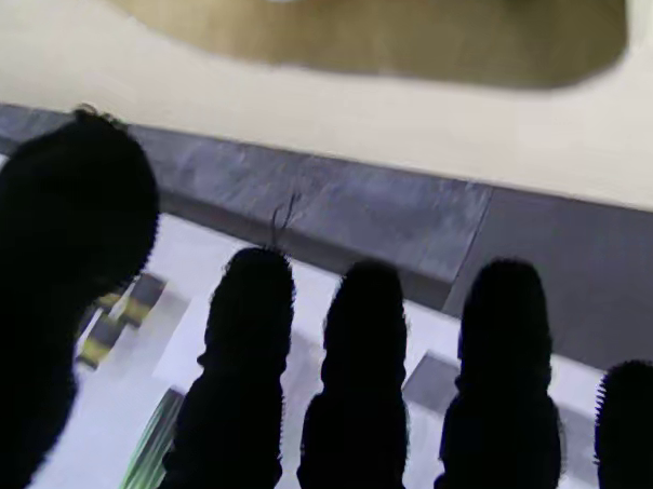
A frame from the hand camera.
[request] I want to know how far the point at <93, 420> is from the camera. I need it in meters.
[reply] ~0.499 m
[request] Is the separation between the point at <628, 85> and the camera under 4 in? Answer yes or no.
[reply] no
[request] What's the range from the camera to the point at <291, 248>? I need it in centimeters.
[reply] ~44.4 cm
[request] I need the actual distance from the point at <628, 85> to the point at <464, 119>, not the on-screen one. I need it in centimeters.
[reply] ~8.6 cm
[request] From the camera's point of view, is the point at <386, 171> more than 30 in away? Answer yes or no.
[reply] no
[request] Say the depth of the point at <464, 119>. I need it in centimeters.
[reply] ~29.8 cm
